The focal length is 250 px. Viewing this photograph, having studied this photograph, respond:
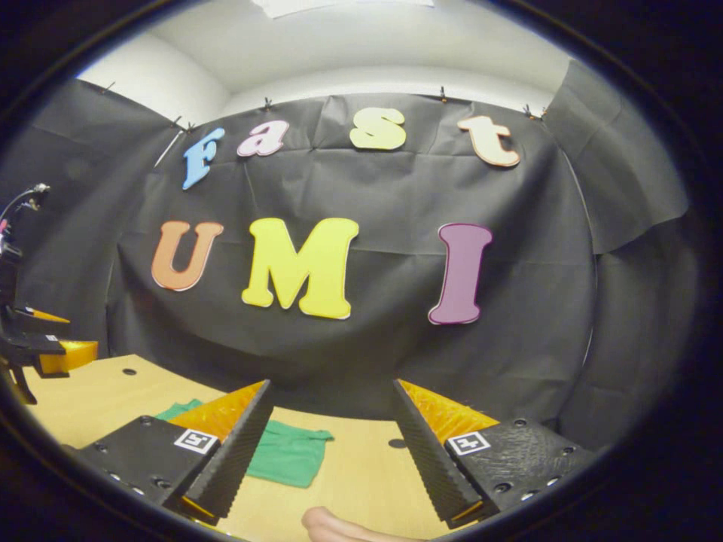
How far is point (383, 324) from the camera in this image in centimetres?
60.9

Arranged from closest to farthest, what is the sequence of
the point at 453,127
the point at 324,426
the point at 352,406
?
1. the point at 324,426
2. the point at 352,406
3. the point at 453,127

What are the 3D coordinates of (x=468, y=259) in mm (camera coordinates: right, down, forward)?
(288, -36, 599)

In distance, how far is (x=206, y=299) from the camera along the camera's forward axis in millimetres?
645

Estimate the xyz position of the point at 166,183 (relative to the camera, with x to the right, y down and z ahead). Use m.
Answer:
(-0.875, -0.474, 0.760)

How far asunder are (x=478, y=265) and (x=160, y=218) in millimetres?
1160

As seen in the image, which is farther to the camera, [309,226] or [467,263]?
[309,226]

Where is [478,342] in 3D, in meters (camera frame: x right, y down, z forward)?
(0.328, 0.218, 0.581)

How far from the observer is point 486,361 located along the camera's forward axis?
56.9cm

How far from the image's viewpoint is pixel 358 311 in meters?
0.618

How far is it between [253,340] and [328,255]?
0.356 m

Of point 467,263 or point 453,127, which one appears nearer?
point 467,263

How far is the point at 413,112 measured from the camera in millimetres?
711

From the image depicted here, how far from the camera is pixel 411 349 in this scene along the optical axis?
1.996 feet

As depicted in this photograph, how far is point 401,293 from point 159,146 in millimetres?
1407

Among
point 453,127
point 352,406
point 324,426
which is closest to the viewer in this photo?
point 324,426

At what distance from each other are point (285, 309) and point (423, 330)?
383mm

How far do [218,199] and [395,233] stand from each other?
638 mm

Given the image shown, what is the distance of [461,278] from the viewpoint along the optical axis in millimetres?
597

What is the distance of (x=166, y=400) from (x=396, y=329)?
0.705 m

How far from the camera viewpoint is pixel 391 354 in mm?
614

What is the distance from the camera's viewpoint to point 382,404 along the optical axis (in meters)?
0.609
